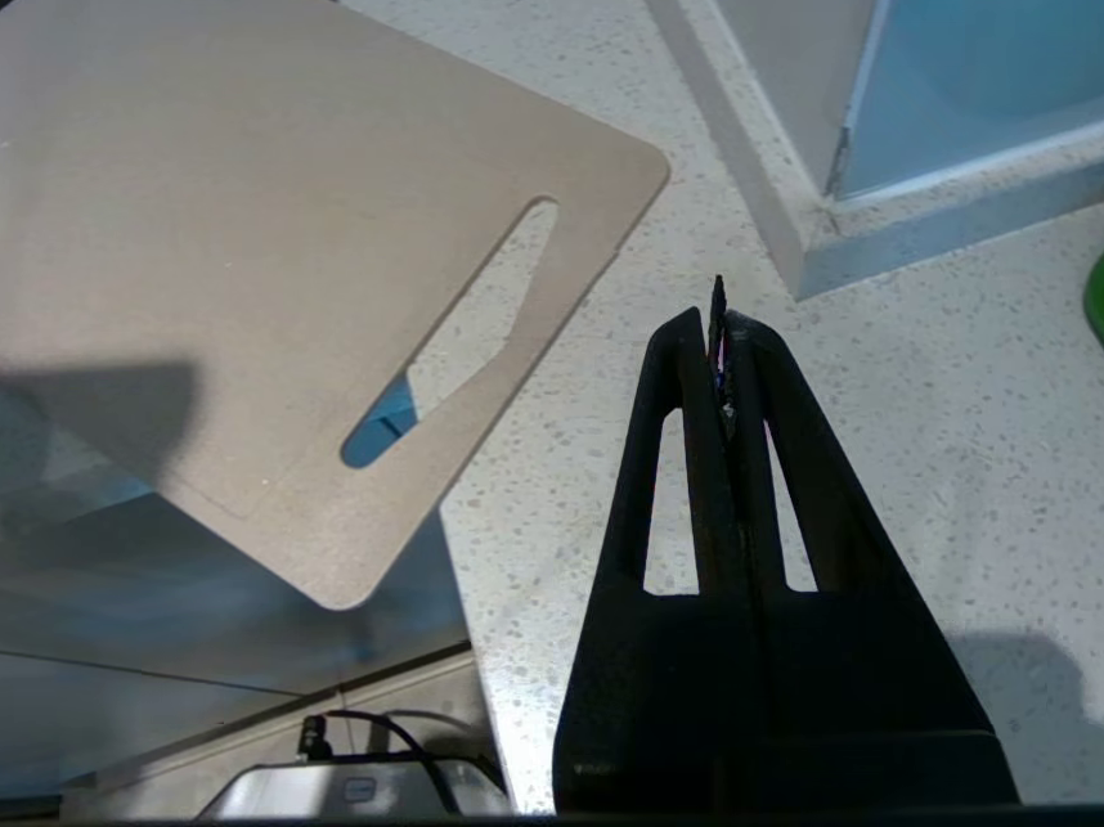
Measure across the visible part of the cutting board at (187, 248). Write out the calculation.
Real size ≈ 24.7 cm
Endpoints: (65, 427), (351, 11)
Apparent size = sqrt((351 - 65)^2 + (427 - 11)^2) = 505 px
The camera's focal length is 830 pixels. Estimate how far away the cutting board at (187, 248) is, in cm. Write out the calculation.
Distance = focal length * real size / apparent size = 830 * 24.7 / 505 = 40.6 cm
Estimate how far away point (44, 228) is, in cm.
38.4
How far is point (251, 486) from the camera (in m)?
0.33
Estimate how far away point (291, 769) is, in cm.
86.9
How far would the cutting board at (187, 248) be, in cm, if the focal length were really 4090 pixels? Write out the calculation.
Distance = focal length * real size / apparent size = 4090 * 24.7 / 505 = 200.0 cm
